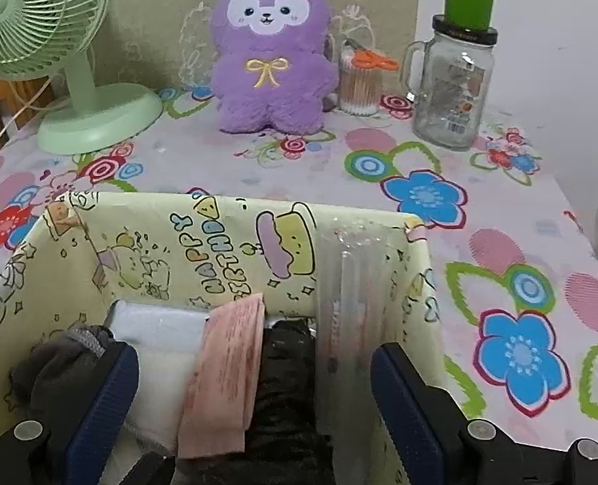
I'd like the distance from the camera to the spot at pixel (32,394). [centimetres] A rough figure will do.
Approx. 14 cm
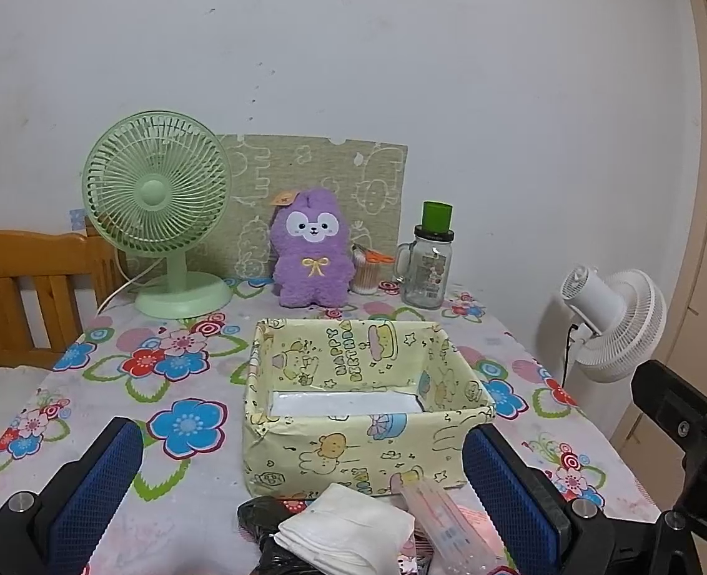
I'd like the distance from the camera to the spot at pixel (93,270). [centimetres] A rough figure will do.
Approx. 64 cm
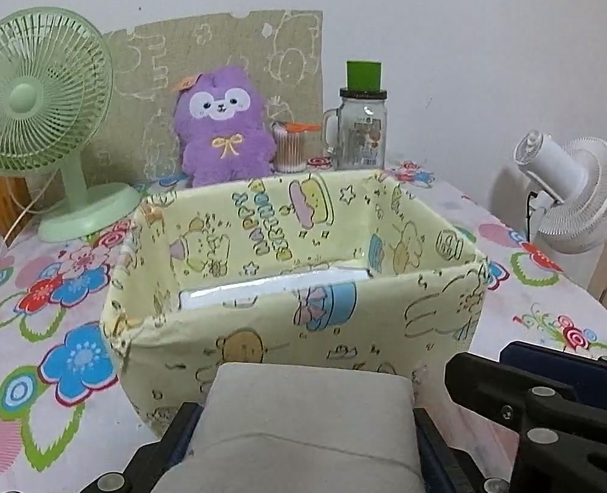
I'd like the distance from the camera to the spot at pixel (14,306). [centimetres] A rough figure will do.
Approx. 32 cm
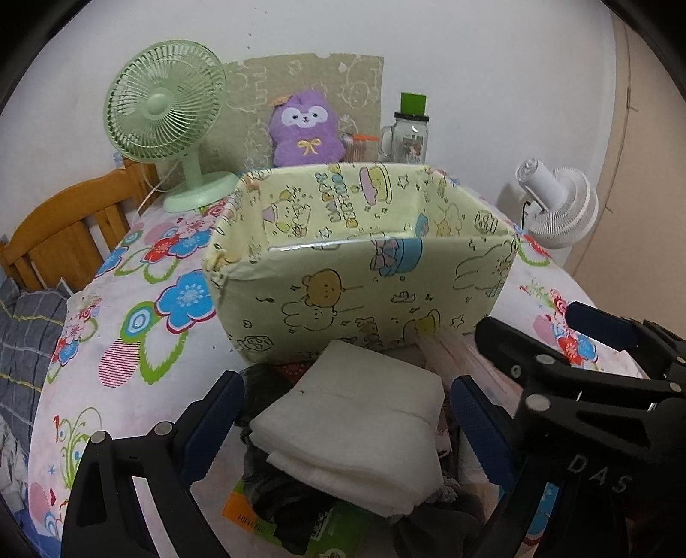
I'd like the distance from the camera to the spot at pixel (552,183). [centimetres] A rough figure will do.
Approx. 51 cm
